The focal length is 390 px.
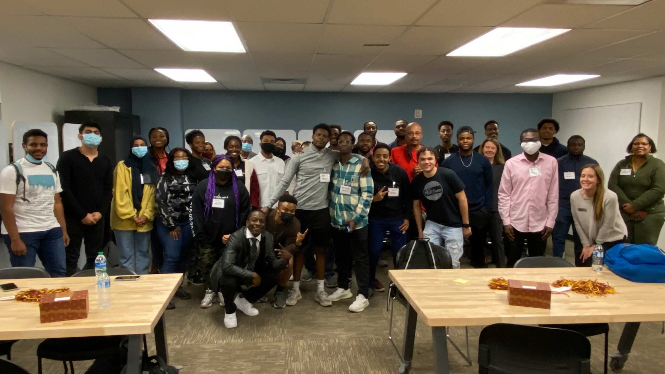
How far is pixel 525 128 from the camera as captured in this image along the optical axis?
808cm

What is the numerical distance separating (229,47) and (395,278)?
2.99 m

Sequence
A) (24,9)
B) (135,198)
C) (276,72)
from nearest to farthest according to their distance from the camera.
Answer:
(24,9), (135,198), (276,72)

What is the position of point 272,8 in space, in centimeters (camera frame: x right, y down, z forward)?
(-44, -130, 284)

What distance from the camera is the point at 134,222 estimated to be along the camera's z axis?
364cm

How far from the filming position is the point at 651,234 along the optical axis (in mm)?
4027

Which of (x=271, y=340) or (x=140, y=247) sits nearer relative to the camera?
(x=271, y=340)

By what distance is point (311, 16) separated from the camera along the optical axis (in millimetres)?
3020

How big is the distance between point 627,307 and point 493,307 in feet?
2.18

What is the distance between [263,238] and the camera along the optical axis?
336cm

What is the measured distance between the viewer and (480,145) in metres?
4.93

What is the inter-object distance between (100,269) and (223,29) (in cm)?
235

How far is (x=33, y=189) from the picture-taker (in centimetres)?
311

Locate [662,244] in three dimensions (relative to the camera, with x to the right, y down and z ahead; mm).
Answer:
(4946, 859, 5859)

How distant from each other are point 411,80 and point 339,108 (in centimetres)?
193

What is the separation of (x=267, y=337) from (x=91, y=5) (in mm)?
2782

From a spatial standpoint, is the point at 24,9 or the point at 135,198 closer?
the point at 24,9

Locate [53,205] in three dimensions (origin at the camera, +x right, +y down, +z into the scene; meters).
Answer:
(-2.31, 0.16, 3.24)

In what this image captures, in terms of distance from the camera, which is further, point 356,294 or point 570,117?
point 570,117

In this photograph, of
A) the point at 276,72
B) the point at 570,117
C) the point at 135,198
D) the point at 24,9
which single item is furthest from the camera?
the point at 570,117

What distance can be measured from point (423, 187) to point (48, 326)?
2.79 metres

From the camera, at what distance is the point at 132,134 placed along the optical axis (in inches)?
263

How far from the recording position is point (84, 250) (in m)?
4.74
